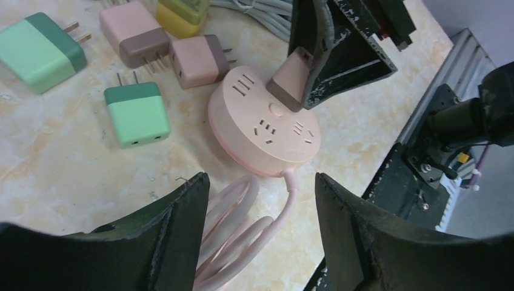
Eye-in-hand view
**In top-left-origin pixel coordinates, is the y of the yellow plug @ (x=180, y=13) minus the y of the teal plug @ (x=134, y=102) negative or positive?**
negative

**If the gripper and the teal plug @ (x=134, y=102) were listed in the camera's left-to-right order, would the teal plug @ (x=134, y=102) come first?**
yes

